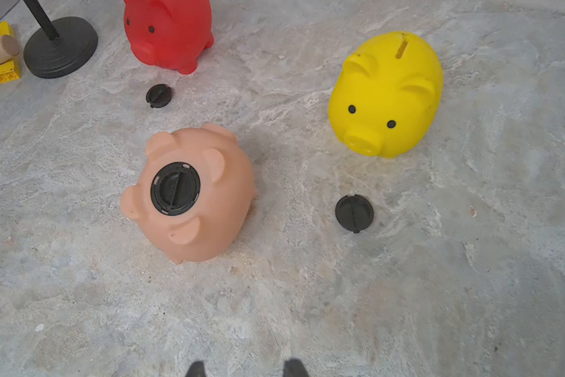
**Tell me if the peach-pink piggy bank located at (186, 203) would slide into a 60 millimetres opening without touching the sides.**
Nope

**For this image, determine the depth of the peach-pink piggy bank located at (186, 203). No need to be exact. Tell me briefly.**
282 millimetres from the camera.

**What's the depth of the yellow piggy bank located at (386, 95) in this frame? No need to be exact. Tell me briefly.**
Around 301 millimetres.

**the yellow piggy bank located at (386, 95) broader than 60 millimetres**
Yep

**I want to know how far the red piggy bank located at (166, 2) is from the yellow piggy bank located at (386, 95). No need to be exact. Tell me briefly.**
269 millimetres

